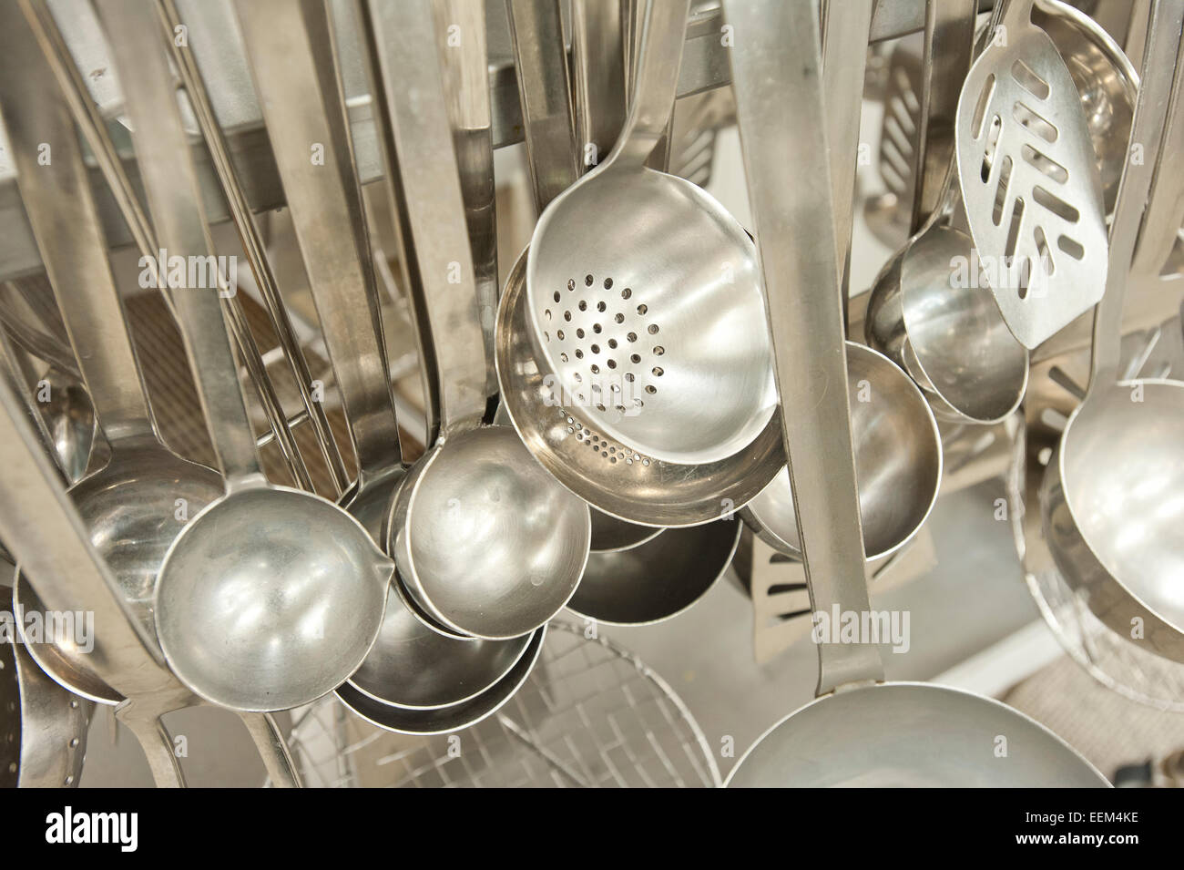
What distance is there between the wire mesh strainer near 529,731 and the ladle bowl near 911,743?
22.2 centimetres

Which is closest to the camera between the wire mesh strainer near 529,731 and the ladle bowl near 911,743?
The ladle bowl

